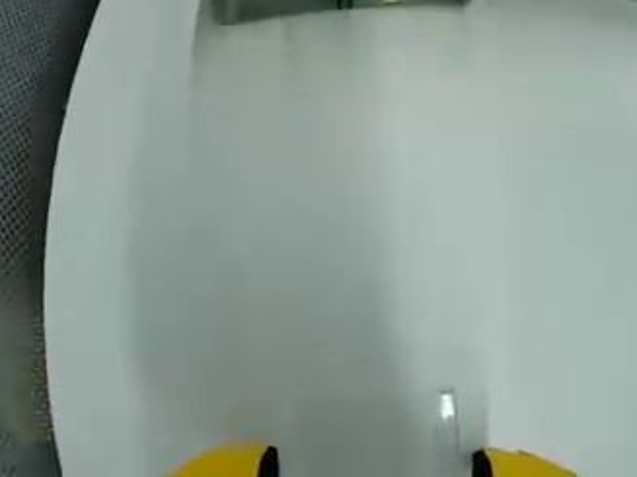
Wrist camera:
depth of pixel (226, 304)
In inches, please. I'd say 5 inches.
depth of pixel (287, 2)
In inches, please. I'd say 6 inches.
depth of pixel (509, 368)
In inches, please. I'd say 4 inches.
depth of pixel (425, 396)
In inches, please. I'd say 5 inches.
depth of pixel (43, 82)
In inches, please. I'd say 7 inches.
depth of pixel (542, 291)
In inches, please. I'd say 5 inches.
